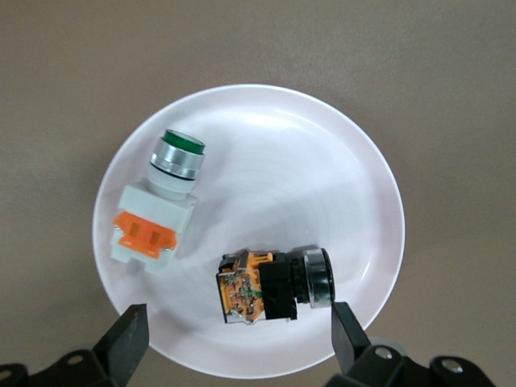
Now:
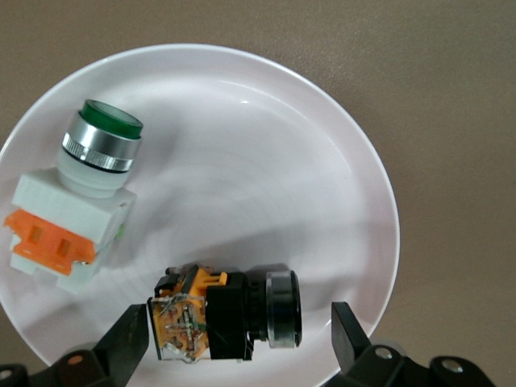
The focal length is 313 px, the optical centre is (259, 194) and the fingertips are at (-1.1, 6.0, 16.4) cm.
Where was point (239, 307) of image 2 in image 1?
[286, 276]
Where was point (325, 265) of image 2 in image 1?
[347, 243]
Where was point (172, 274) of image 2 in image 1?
[229, 258]
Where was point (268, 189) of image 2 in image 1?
[299, 186]
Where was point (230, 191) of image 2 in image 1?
[269, 190]
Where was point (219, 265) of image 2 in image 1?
[264, 249]
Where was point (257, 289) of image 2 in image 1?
[297, 263]
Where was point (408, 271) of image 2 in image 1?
[414, 242]
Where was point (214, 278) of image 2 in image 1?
[262, 257]
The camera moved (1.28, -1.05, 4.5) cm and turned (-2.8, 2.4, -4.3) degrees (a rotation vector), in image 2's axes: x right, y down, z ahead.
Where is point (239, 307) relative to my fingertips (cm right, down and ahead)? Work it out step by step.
In image 1: (286, 276)
Lens distortion: small
Without the rotation = (286, 276) rotated by (2.8, -2.4, 4.3) degrees = (267, 261)
Parallax in y = 261 − 307 = -46 px
Pixels from centre = 261 − 194 = 67 px
Depth = (focal length × move down − pixels from centre × move ahead) / parallax = (313 × (-1.05) − 67 × 4.5) / (-46) = (-328.65 − 301.5) / (-46) = -630.15 / (-46) = 13.7 cm
Right of the camera = (x − centre x) × depth / focal length = (239 − 259) × 13.7 / 313 = -0.9 cm
Down from the camera = (y − centre y) × depth / focal length = (307 − 194) × 13.7 / 313 = 4.9 cm
Offset = (right, down, depth) − fingertips = (-0.9, 4.9, 13.7) − (-1.1, 6.0, 16.4) = (0.2, -1.1, -2.7) cm
Between the fingers? maybe
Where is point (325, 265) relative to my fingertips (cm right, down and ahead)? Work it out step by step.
In image 1: (347, 243)
Lens distortion: small
Without the rotation = (347, 243) rotated by (2.8, -2.4, 4.3) degrees = (329, 233)
Parallax in y = 233 − 265 = -32 px
Pixels from centre = 233 − 194 = 39 px
Depth = (focal length × move down − pixels from centre × move ahead) / parallax = (313 × (-1.05) − 39 × 4.5) / (-32) = (-328.65 − 175.5) / (-32) = -504.15 / (-32) = 15.8 cm
Right of the camera = (x − centre x) × depth / focal length = (325 − 259) × 15.8 / 313 = 3.3 cm
Down from the camera = (y − centre y) × depth / focal length = (265 − 194) × 15.8 / 313 = 3.6 cm
Offset = (right, down, depth) − fingertips = (3.3, 3.6, 15.8) − (-1.1, 6.0, 16.4) = (4.4, -2.4, -0.6) cm
Between the fingers? no
